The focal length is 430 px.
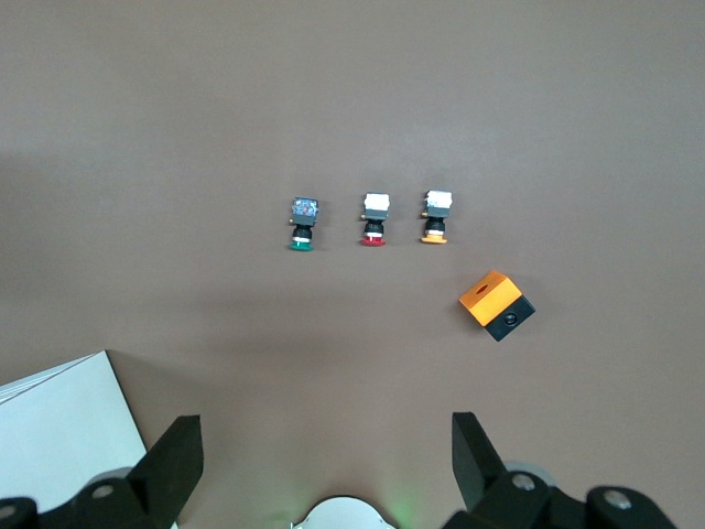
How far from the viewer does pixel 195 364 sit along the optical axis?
0.70 m

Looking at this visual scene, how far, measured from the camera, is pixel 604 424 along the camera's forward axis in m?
0.70

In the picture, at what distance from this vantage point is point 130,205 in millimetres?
673

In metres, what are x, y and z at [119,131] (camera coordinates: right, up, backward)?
(-0.367, 0.209, -0.658)

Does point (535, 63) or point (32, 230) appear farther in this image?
point (32, 230)

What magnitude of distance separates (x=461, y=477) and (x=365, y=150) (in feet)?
1.88

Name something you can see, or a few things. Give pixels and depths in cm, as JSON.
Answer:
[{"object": "yellow button", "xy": [437, 216], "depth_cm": 63.9}]

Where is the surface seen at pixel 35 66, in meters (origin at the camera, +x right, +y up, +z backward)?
(-0.489, 0.306, -0.647)

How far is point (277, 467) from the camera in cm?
72.7

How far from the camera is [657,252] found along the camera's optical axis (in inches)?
25.91

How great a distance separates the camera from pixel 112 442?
2.120 ft

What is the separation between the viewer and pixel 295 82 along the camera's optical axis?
64.1 cm

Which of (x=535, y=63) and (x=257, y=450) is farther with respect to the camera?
(x=257, y=450)

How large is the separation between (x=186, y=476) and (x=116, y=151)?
663 mm

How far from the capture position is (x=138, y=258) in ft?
2.24

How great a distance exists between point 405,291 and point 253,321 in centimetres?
25.0

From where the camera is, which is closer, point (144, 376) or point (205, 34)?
point (205, 34)

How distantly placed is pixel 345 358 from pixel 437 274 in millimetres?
202
